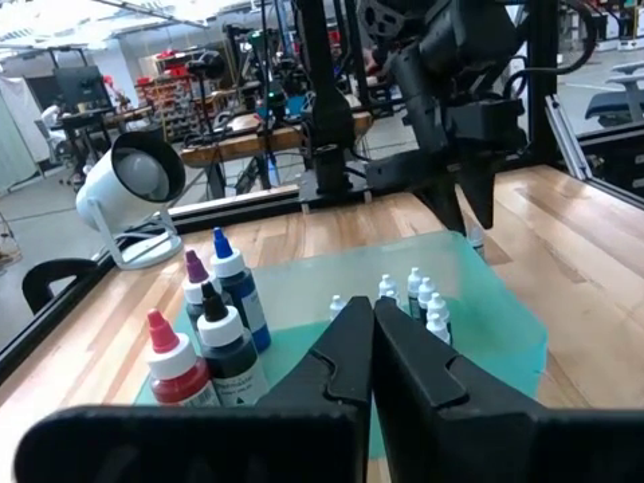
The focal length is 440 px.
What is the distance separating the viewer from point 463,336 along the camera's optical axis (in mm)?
355

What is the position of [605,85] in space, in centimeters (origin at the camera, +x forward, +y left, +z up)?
(293.1, -197.2, 108.7)

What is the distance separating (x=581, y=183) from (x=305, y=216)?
0.44 metres

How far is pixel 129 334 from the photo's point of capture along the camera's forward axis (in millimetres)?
498

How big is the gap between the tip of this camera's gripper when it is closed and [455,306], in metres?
0.31

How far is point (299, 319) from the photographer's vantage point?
43.6 cm

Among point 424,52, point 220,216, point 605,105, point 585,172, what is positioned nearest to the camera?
point 424,52

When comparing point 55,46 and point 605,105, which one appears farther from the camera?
point 55,46

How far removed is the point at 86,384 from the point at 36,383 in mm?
63

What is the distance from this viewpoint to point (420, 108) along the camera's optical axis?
1.333ft

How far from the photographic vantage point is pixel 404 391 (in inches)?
2.83

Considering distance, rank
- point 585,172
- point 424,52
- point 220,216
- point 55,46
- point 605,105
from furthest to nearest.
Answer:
point 55,46, point 605,105, point 220,216, point 585,172, point 424,52

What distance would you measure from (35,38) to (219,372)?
484.0cm

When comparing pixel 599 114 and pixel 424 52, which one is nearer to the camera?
pixel 424 52

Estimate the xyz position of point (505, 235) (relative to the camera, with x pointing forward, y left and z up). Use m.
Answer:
(0.532, -0.228, 0.008)

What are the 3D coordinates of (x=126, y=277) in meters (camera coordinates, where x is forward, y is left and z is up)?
(0.659, 0.292, -0.053)

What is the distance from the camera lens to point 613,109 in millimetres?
2665

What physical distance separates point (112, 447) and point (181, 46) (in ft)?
15.57

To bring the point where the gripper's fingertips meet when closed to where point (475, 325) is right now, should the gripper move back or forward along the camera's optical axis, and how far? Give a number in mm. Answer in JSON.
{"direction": "forward", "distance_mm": 245}

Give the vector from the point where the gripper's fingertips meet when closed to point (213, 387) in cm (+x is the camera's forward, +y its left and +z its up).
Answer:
(19.2, 8.8, -8.0)

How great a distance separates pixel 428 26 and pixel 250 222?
0.50m

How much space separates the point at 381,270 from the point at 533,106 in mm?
520

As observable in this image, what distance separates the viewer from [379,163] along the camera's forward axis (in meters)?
0.42

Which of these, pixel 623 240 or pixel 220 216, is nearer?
pixel 623 240

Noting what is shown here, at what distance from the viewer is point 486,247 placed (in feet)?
1.70

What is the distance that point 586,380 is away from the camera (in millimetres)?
299

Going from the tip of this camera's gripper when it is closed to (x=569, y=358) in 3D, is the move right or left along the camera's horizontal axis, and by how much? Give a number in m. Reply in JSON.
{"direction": "right", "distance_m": 0.175}
